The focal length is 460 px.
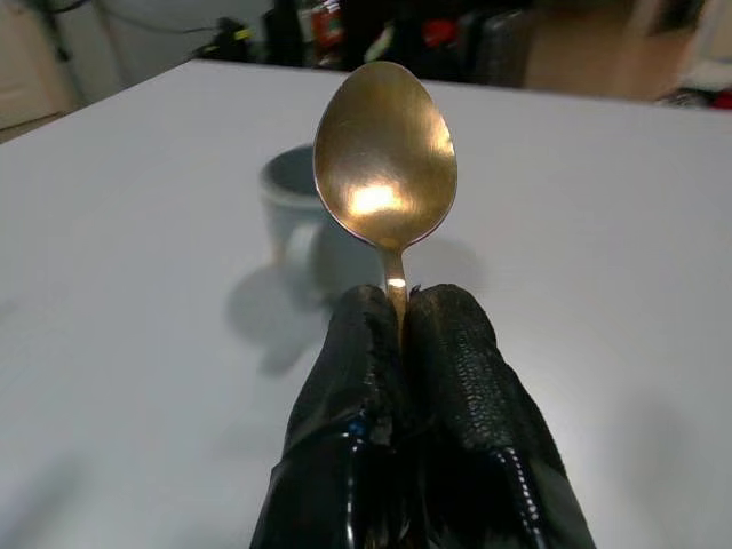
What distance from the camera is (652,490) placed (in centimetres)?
19.0

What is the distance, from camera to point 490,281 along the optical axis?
0.292 meters

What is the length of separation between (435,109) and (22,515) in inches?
8.96

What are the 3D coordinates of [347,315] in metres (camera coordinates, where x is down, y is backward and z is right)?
(0.008, -0.083, -0.003)

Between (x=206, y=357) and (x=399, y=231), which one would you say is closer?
(x=399, y=231)

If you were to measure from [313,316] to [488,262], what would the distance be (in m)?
0.120

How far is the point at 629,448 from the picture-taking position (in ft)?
0.670

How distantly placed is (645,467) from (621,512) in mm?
25

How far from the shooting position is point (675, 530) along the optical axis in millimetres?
179

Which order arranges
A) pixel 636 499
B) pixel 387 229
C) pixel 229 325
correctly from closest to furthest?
pixel 387 229
pixel 636 499
pixel 229 325

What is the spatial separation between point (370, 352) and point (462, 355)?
0.045ft

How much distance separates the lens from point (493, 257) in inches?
12.20

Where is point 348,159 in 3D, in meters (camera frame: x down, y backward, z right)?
(-0.030, -0.127, -0.004)

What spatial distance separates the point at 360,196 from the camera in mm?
127

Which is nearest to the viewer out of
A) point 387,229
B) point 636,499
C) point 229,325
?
point 387,229

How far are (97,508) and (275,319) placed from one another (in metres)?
0.120

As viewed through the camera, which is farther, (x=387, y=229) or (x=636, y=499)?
(x=636, y=499)

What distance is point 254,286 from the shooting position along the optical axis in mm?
297

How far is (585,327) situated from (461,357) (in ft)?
0.724

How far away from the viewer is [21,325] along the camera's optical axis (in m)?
0.283

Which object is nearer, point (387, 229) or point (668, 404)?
point (387, 229)

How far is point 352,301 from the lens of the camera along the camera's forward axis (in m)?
0.090

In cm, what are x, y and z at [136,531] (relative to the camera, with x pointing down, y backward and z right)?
(10.4, -18.7, -9.1)
